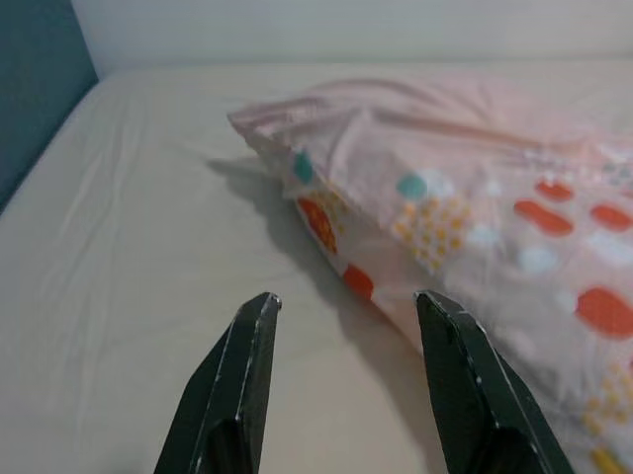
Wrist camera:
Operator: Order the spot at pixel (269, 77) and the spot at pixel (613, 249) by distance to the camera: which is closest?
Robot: spot at pixel (613, 249)
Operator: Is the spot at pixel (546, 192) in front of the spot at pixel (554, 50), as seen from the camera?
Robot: Yes
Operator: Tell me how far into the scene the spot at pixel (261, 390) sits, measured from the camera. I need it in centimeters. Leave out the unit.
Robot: 8.4
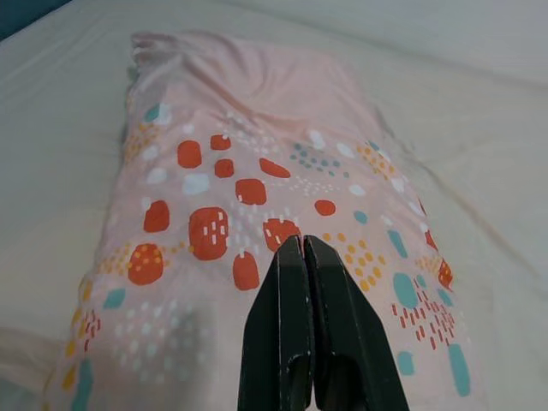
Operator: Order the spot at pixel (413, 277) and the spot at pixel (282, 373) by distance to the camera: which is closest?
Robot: spot at pixel (282, 373)
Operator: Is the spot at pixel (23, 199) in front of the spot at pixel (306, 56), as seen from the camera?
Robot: Yes
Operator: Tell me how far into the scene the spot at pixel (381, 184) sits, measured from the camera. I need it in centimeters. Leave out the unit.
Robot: 37.4
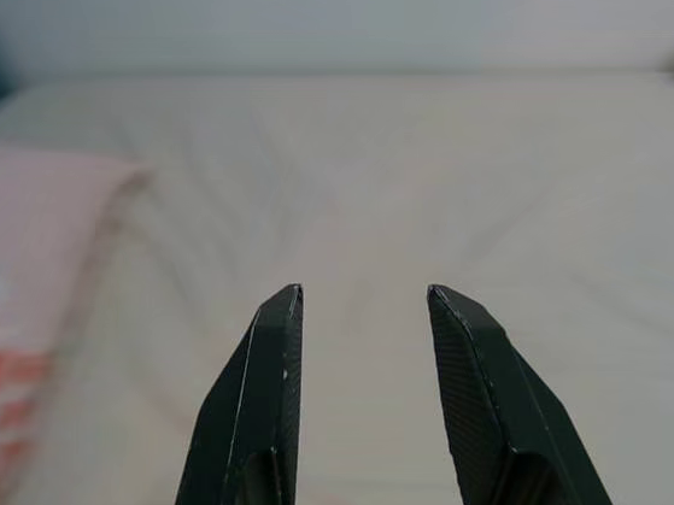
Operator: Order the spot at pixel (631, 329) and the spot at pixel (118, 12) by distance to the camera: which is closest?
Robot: spot at pixel (631, 329)
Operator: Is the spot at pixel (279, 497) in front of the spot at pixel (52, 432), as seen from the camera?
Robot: Yes
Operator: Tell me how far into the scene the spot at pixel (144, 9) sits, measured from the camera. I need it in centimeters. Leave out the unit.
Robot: 83.5
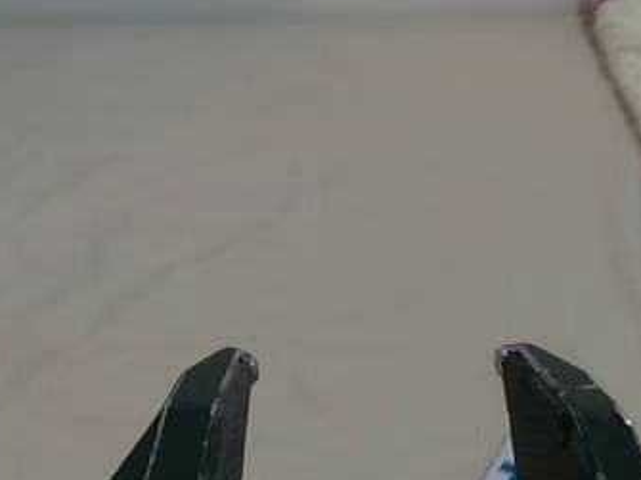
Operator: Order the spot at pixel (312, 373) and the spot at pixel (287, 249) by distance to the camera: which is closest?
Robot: spot at pixel (312, 373)
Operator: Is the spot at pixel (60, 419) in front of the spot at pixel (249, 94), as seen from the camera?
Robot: Yes
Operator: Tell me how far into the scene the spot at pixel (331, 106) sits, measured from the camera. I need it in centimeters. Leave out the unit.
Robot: 82.3
